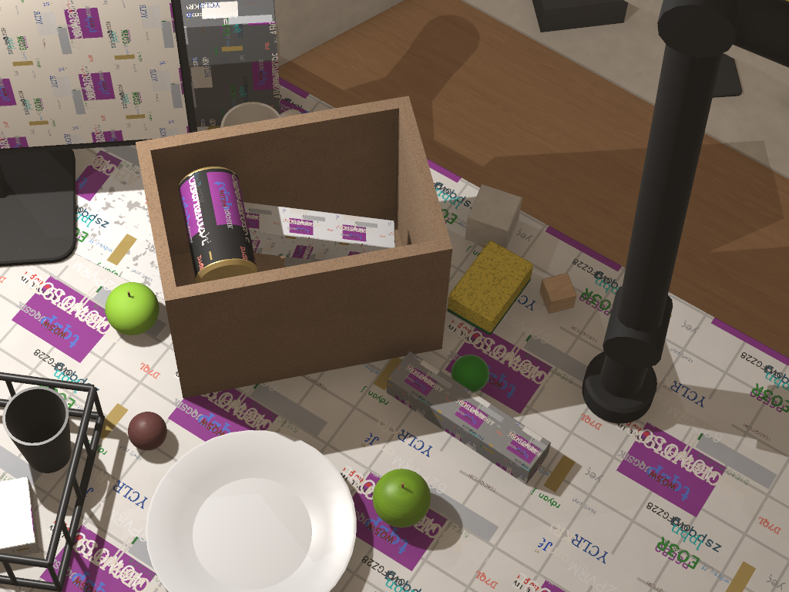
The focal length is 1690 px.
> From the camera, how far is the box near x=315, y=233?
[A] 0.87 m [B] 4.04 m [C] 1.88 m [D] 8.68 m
C
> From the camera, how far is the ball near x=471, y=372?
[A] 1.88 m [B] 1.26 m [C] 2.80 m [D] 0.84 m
A
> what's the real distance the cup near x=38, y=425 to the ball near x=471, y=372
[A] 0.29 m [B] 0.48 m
B
